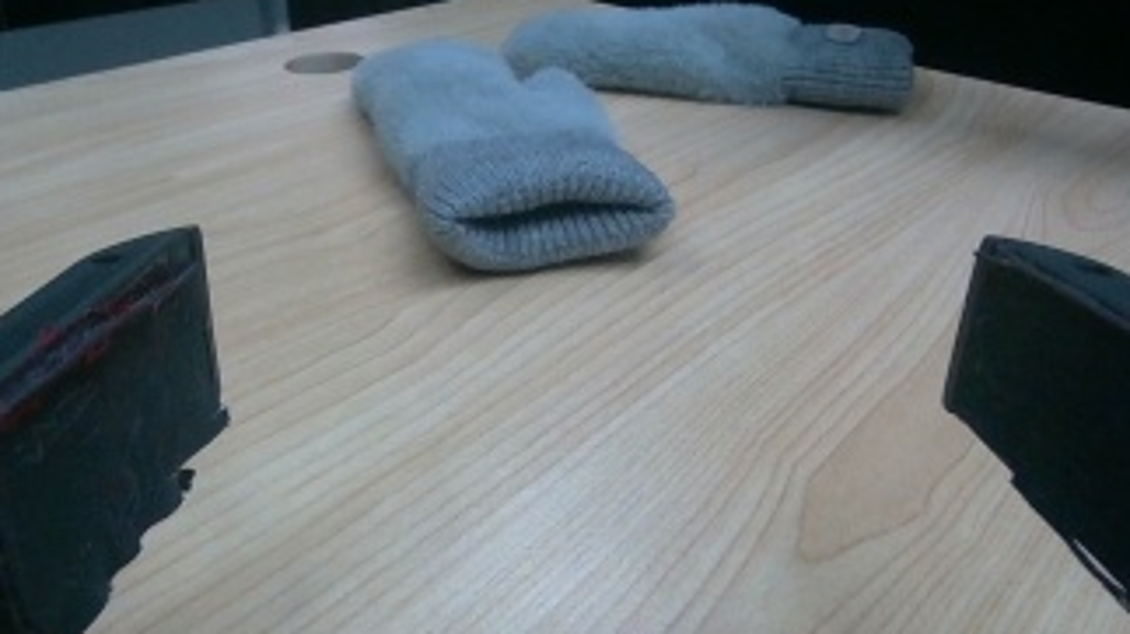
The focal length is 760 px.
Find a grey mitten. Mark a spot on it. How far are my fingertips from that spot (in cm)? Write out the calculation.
Where the fingertips would meet: at (575, 285), depth ≈ 11.4 cm
Grey mitten: at (708, 50), depth ≈ 39.8 cm
Ahead = object depth - fingertip depth = 39.8 - 11.4 = 28.4 cm
Right of the fingertips ≈ 9.4 cm
Down from the fingertips ≈ -10.4 cm
Distance = sqrt(ahead^2 + right^2 + down^2) = sqrt(28.4^2 + 9.4^2 + (-10.4)^2) = 31.7 cm
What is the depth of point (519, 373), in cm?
21.0
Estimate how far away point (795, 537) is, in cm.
16.1
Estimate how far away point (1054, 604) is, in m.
0.146
